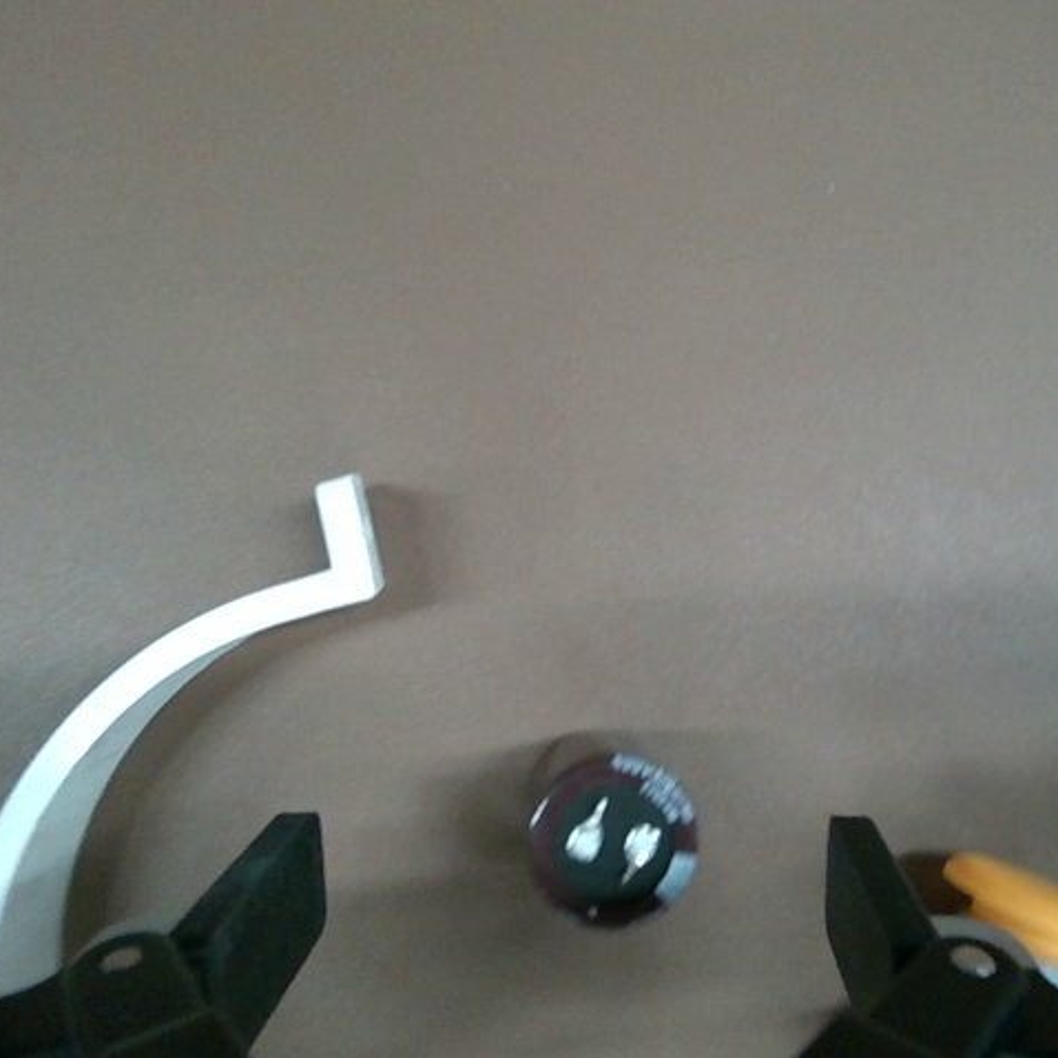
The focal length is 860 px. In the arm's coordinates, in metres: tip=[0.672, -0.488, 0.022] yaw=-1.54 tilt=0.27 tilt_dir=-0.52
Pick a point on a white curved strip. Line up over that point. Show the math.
White curved strip: pixel (14, 897)
Going straight down, the gripper lands at: (575, 865)
Gap right in the image ≈ -0.101 m
Gap up in the image ≈ -0.003 m
Image right, in the arm's axes = (cos(yaw), sin(yaw)) = (cos(-1.54), sin(-1.54)) = (0.031, -1.000)
Image up, in the arm's axes = (-sin(yaw), cos(yaw)) = (1.000, 0.031)
Move = gap right × image right + gap up × image up = -0.101 × (0.031, -1.000) + (-0.003) × (1.000, 0.031) = (-0.006, 0.101) m
New position = tip + move = (0.672, -0.488) + (-0.006, 0.101) = (0.666, -0.387) m
Length of the move = √((-0.006)² + 0.101²) = 0.101 m
Lined up before the move (within 0.02 m)? 0.101 ≥ 0.02, so no
